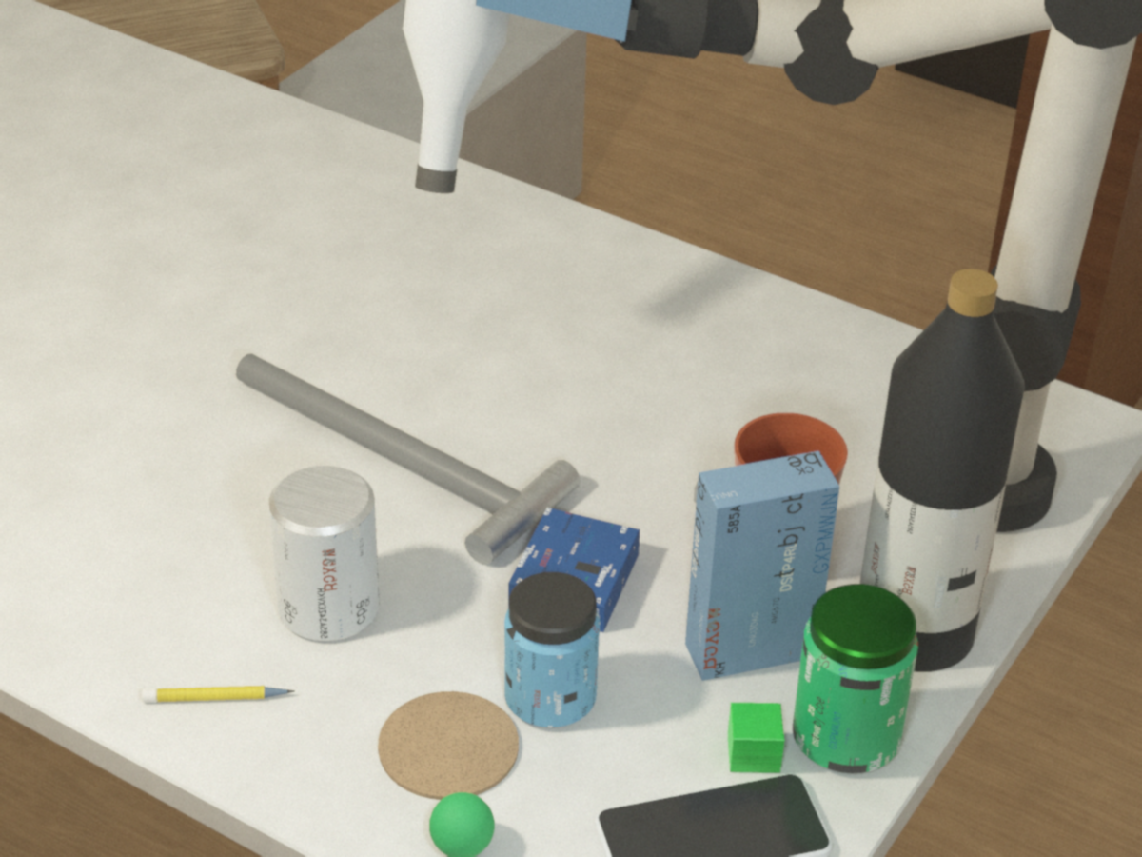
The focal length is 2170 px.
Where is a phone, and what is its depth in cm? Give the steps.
Pixel: (719, 823)
Edge pixels: (596, 815), (819, 815)
Span in the image = 819 - 596 = 223 px
Real span ~ 14.8 cm
Distance = focal length * real span / span in the image = 2170 * 14.8 / 223 = 144.0 cm
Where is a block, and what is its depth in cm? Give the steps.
Pixel: (756, 737)
Edge pixels: (755, 703), (755, 772)
Span in the image = 772 - 703 = 69 px
Real span ~ 4.7 cm
Distance = focal length * real span / span in the image = 2170 * 4.7 / 69 = 147.8 cm
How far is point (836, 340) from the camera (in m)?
1.85
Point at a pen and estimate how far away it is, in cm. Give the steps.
Pixel: (210, 693)
Edge pixels: (142, 695), (294, 691)
Span in the image = sqrt((294 - 142)**2 + (695 - 691)**2) = 152 px
Real span ~ 10.5 cm
Distance = focal length * real span / span in the image = 2170 * 10.5 / 152 = 149.9 cm
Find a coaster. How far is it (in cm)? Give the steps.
Pixel: (447, 745)
Edge pixels: (378, 745), (518, 745)
Span in the image = 518 - 378 = 140 px
Real span ~ 9.6 cm
Distance = focal length * real span / span in the image = 2170 * 9.6 / 140 = 148.8 cm
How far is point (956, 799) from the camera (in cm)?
266.8
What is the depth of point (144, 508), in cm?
166.7
